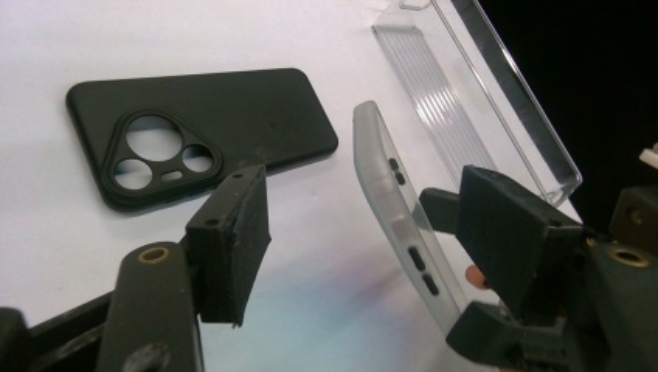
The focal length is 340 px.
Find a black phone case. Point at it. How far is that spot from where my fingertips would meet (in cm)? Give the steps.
Where the fingertips would meet: at (359, 192), depth: about 11.2 cm
Black phone case: at (247, 113), depth: about 23.2 cm
Forward = object depth - fingertip depth = 23.2 - 11.2 = 12.0 cm
Right of the fingertips: about -6.6 cm
Down from the fingertips: about -5.2 cm
Total distance = sqrt(forward^2 + right^2 + down^2) = sqrt(12.0^2 + (-6.6)^2 + (-5.2)^2) = 14.6 cm
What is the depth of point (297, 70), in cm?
27.4
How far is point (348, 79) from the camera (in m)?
0.32
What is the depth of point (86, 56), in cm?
19.8
